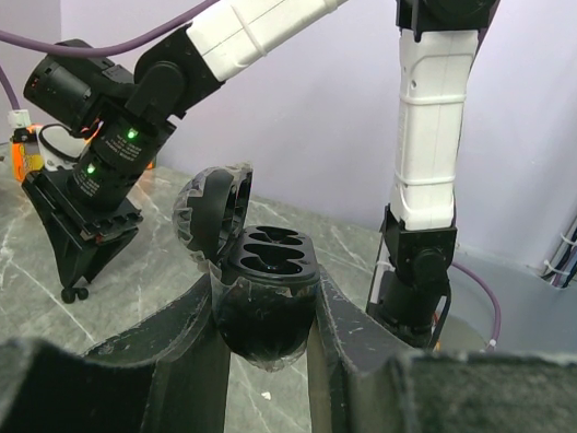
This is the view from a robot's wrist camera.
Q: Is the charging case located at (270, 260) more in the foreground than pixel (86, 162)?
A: yes
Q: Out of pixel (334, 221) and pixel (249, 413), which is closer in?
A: pixel (249, 413)
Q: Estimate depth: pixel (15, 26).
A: 76.0 cm
